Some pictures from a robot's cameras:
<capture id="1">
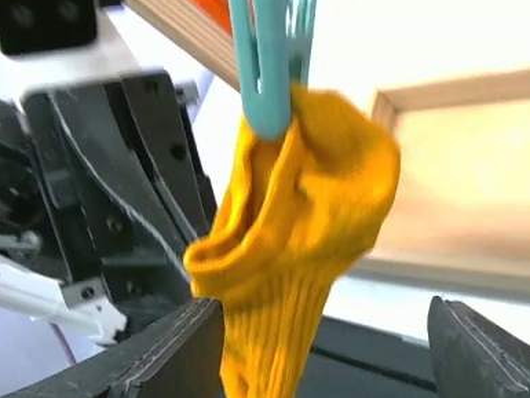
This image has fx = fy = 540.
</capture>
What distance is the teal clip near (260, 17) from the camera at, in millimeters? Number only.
148
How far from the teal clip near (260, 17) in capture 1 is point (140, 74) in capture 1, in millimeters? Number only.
113
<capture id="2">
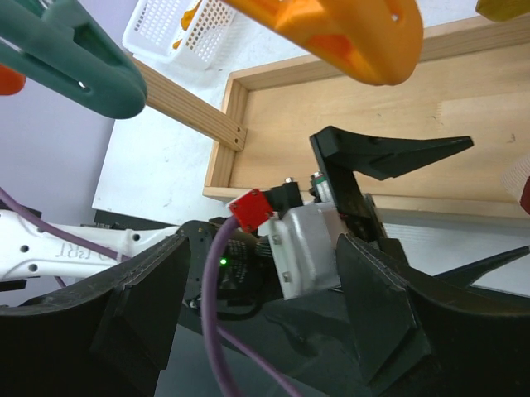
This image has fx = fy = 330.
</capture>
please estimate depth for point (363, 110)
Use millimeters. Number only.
480
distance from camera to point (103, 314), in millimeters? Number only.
72
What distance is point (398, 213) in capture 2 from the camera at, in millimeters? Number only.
403
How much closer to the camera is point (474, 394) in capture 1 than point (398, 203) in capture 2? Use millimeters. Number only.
279
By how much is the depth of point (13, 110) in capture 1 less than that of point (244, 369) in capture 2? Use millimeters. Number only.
187
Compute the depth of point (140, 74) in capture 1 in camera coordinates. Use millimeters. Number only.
248
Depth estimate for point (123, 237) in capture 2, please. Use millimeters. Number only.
307
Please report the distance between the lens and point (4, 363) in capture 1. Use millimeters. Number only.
892
